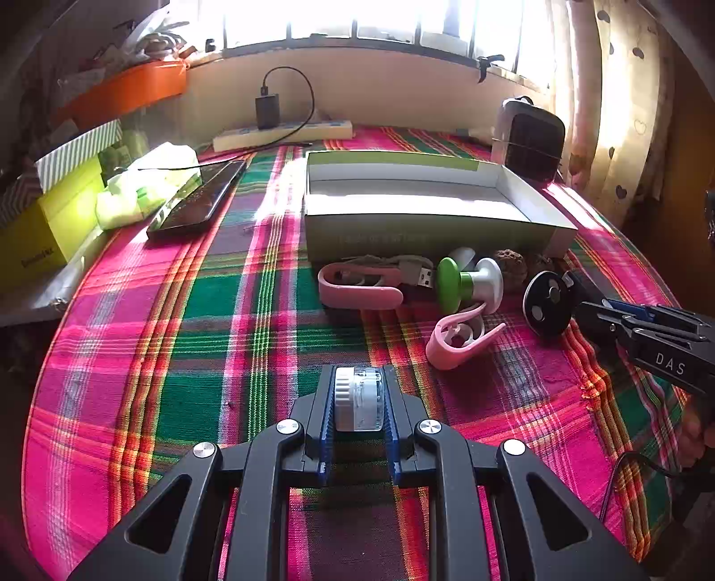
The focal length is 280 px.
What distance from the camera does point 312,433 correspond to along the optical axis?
0.08 meters

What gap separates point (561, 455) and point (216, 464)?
15.5 centimetres

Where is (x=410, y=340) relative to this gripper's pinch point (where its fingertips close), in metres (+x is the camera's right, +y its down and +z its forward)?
(0.029, -0.015, 0.017)

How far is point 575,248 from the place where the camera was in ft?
0.77

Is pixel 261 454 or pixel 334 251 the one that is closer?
pixel 261 454

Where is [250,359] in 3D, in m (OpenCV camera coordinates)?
(-0.056, 0.029, 0.135)

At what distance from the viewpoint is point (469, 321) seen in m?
0.14

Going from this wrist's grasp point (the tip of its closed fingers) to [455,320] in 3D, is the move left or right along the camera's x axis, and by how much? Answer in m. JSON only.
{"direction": "right", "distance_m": 0.051}

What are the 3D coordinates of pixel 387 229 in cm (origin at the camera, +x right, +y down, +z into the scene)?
(1.9, -4.7, 17.1)

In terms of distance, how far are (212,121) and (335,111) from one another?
27.9 cm

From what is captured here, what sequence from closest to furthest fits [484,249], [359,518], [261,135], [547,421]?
[359,518] < [547,421] < [484,249] < [261,135]

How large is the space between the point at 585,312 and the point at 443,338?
0.12 meters

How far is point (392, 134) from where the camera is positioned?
48.3 centimetres

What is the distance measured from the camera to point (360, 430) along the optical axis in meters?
0.10

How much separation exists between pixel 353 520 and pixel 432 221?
174mm

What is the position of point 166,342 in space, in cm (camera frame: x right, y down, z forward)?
(-11.5, 2.3, 13.7)

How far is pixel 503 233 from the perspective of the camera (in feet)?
0.61

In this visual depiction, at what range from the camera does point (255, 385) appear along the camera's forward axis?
4.93 inches

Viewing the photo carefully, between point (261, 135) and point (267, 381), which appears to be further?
point (261, 135)

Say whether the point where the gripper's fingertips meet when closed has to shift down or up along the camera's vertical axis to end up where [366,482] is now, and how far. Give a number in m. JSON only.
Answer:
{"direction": "down", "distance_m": 0.039}

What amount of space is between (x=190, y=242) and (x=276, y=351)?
5.66 inches

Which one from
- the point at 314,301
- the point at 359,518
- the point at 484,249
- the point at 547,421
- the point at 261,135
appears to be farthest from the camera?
the point at 261,135

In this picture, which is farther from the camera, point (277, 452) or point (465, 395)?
point (465, 395)

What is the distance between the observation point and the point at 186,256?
0.19 metres

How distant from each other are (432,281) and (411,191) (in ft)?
0.47

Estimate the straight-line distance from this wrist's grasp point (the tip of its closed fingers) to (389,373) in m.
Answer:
0.03

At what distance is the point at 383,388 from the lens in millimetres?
101
